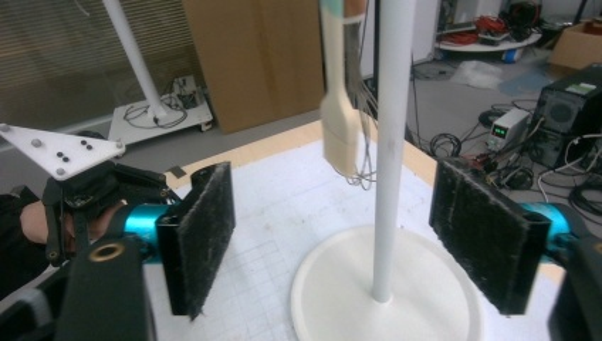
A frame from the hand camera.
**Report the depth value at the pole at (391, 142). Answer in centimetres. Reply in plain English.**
Along the camera's viewing axis, the pole at (391, 142) is 21.6 centimetres out.

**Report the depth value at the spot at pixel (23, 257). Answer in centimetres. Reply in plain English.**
Along the camera's viewing axis, the spot at pixel (23, 257) is 33.8 centimetres out.

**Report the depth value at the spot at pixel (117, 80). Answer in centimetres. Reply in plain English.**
Along the camera's viewing axis, the spot at pixel (117, 80) is 229.3 centimetres out.

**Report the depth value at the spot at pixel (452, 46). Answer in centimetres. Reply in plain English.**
Along the camera's viewing axis, the spot at pixel (452, 46) is 246.6 centimetres out.

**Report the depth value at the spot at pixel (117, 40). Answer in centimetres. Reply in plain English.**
Along the camera's viewing axis, the spot at pixel (117, 40) is 216.4 centimetres out.

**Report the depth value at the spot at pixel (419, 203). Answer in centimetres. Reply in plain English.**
Along the camera's viewing axis, the spot at pixel (419, 203) is 46.9 centimetres out.

